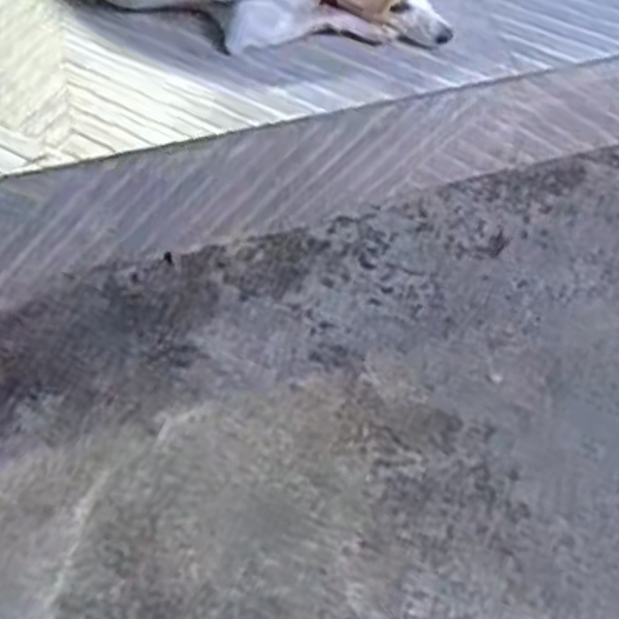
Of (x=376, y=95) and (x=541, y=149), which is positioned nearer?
(x=376, y=95)

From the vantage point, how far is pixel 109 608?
3.690 ft

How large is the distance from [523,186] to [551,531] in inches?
20.10

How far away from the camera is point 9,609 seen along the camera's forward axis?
113.8cm

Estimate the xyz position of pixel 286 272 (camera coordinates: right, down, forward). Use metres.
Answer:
(-0.031, -0.054, 1.333)

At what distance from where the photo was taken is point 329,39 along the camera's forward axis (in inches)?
49.49

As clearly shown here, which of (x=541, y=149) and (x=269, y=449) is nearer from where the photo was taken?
(x=269, y=449)

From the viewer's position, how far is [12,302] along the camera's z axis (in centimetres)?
133.0

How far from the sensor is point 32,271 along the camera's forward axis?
1.30m

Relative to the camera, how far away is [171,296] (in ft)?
4.34

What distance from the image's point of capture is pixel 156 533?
1165 millimetres

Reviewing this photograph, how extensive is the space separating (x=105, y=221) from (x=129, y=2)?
0.30 meters

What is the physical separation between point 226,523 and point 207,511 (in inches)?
1.07

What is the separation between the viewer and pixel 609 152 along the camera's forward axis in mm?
1381

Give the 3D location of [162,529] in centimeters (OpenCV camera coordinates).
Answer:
(-16.7, 25.1, 116.6)

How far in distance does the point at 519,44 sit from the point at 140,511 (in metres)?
0.78

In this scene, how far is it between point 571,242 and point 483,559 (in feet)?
1.54

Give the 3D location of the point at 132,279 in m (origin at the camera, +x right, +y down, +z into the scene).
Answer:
(-0.242, -0.046, 1.338)

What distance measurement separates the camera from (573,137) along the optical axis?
4.392 ft

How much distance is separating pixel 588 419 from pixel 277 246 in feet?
1.61
